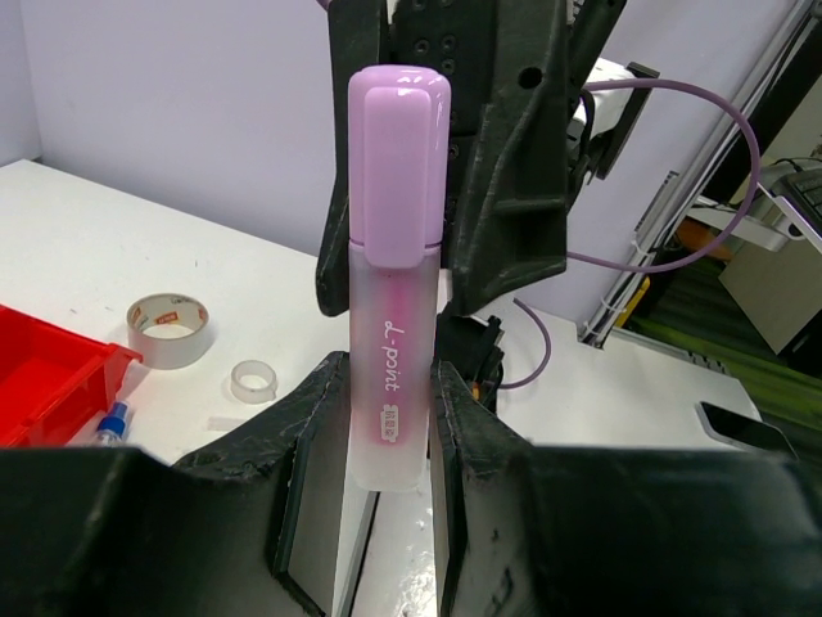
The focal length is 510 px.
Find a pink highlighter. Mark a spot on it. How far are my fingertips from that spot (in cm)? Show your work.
Where the fingertips would meet: at (390, 369), depth ≈ 14.9 cm
Pink highlighter: at (398, 103), depth ≈ 10.9 cm
Forward = object depth − fingertip depth = 10.9 − 14.9 = -4.0 cm
Right of the fingertips ≈ 0.3 cm
Down from the fingertips ≈ -6.2 cm
Straight-line distance = √(forward² + right² + down²) = √((-4.0)² + 0.3² + (-6.2)²) = 7.4 cm
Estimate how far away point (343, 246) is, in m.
0.147
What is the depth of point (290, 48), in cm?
71.0
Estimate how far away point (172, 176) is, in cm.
84.6
